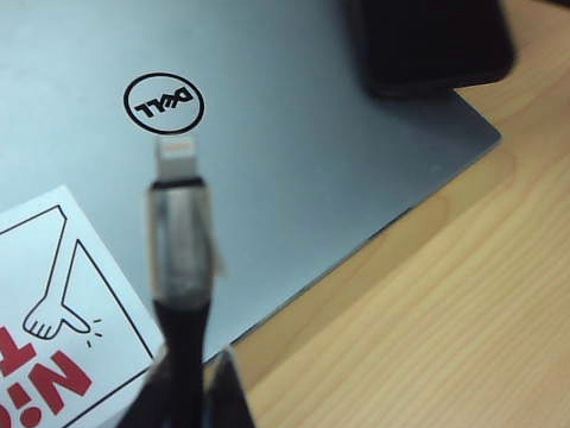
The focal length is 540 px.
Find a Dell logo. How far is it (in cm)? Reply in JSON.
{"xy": [162, 102], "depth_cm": 27.0}
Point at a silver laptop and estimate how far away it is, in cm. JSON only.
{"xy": [21, 85], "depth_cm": 25.7}
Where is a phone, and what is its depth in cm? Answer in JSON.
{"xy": [431, 25], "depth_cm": 30.2}
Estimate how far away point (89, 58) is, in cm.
27.6
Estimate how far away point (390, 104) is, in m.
0.309
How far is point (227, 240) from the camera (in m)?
0.235
